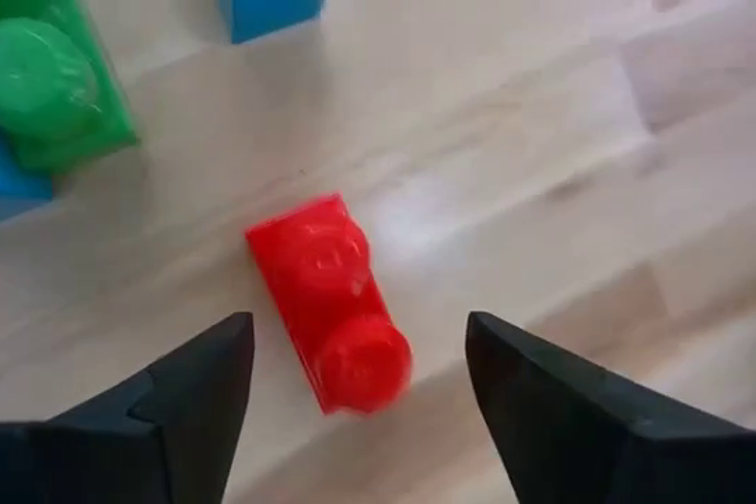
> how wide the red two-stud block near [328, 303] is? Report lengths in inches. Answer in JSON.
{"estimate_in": 1.1}
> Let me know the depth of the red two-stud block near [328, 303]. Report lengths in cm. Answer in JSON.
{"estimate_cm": 12.1}
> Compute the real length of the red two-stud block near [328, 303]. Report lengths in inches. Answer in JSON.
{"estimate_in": 2.3}
